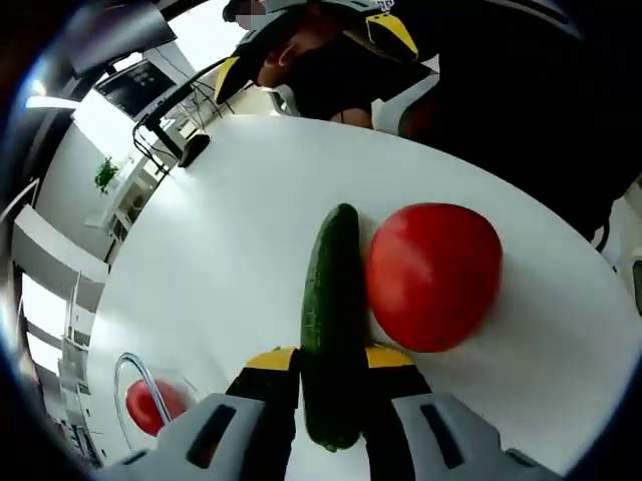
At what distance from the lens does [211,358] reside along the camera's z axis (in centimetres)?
15.5

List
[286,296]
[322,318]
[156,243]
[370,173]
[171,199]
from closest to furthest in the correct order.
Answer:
[322,318], [286,296], [370,173], [156,243], [171,199]

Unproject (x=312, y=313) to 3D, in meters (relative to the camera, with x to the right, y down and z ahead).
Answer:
(-0.008, 0.038, 0.110)

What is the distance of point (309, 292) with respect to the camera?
118mm

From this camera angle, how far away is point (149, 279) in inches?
9.67

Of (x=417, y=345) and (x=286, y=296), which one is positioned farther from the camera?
(x=286, y=296)

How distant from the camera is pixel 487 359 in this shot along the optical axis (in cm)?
9.3

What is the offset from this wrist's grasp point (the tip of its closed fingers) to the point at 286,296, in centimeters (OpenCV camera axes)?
(-3.0, -0.9, 3.6)

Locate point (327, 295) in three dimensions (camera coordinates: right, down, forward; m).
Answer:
(0.000, 0.028, 0.112)

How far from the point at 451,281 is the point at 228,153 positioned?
36.7cm

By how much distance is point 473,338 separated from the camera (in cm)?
10.3

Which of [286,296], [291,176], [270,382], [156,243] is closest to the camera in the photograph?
[270,382]

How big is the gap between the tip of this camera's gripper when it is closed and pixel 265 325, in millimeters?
58

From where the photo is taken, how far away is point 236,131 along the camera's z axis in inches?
13.87

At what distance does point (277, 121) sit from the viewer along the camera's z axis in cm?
30.6

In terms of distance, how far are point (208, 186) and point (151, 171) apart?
4043 millimetres

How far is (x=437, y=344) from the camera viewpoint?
0.242 ft

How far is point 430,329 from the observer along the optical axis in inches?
2.82

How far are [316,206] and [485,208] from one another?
14.9 cm

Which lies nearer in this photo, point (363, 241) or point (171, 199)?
point (363, 241)

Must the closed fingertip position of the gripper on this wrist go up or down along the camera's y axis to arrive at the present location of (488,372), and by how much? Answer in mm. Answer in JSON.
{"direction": "down", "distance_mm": 33}

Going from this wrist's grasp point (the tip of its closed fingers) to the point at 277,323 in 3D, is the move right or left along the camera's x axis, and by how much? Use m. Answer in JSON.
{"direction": "left", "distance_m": 0.037}

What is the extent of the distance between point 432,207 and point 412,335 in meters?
0.056

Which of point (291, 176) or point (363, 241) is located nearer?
point (363, 241)

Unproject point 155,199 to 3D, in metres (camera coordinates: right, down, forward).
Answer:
(-0.413, -0.105, 0.377)

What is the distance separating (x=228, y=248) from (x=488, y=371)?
0.253 m

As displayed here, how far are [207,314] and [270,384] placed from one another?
5.85 inches
